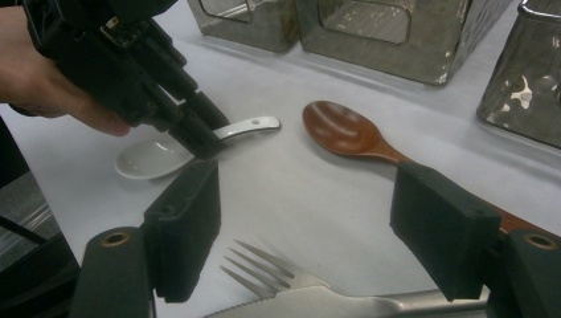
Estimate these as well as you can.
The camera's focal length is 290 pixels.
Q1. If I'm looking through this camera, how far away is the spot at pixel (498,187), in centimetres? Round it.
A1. 17 centimetres

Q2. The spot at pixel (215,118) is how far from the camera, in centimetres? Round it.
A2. 24 centimetres

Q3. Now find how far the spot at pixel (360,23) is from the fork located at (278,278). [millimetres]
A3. 205 millimetres

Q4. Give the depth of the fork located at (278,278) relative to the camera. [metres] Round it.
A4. 0.16 metres

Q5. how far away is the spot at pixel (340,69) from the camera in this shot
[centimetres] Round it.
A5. 27 centimetres

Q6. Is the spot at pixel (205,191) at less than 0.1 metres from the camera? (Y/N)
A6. Y

